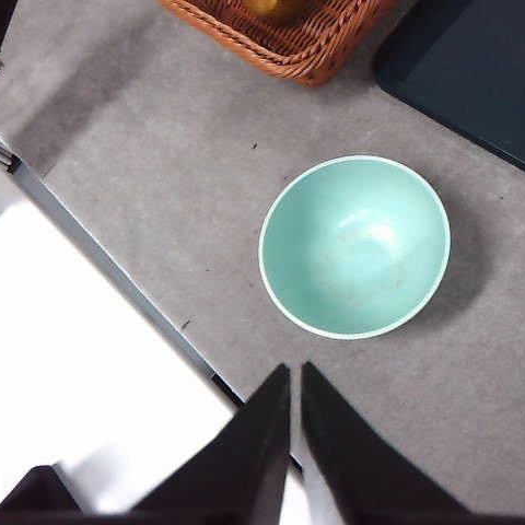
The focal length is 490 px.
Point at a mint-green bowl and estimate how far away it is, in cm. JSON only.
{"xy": [353, 254], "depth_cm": 36.1}
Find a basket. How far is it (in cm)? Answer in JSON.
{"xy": [317, 51], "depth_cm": 35.2}
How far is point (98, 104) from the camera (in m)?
0.490
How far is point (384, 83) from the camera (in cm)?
39.4
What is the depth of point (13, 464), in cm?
39.5
